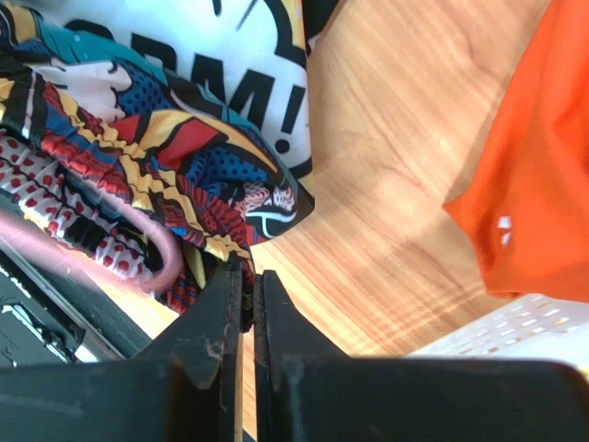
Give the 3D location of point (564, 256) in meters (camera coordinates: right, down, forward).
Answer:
(0.107, 0.014, 0.209)

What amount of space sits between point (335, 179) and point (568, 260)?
11.9 centimetres

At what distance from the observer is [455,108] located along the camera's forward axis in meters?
0.265

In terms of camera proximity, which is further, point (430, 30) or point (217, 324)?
point (430, 30)

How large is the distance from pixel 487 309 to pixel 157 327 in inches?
7.81

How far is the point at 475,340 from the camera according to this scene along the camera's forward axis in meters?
0.253

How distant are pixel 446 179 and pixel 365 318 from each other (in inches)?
3.66

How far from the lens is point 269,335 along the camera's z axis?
0.091 metres

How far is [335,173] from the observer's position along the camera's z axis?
28.0 cm

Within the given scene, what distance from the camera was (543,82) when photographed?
0.222m

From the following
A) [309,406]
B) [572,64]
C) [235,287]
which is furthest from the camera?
[572,64]

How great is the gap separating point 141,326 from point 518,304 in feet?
0.716

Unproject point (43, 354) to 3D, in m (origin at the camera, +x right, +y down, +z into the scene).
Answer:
(-0.168, 0.090, 0.326)

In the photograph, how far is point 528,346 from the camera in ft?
0.630

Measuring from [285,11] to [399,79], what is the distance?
76 millimetres

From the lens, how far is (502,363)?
1.41 inches

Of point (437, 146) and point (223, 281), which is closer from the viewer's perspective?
point (223, 281)

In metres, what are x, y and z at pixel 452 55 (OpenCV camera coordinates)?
(0.079, -0.083, 0.258)

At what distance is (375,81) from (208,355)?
0.214 metres

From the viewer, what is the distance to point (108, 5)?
22.2 cm

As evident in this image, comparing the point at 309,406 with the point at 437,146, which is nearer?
the point at 309,406

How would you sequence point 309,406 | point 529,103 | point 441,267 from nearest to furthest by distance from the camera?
point 309,406
point 529,103
point 441,267

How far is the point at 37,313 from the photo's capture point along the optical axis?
1.047 ft
